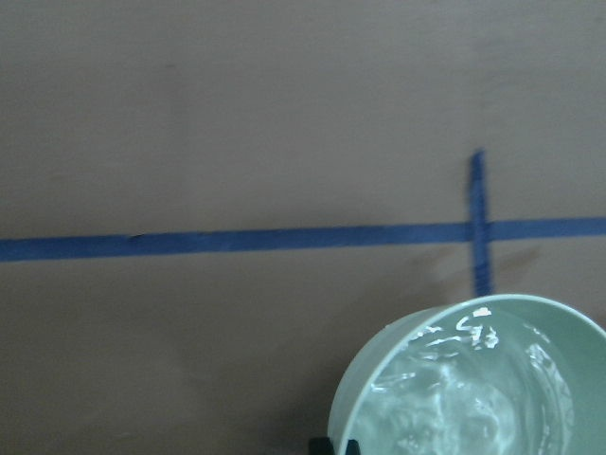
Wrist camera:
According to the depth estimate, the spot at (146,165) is 199 mm from the camera.
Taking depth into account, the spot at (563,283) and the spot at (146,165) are 217 mm apart.
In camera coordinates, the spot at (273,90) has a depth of 206 mm.
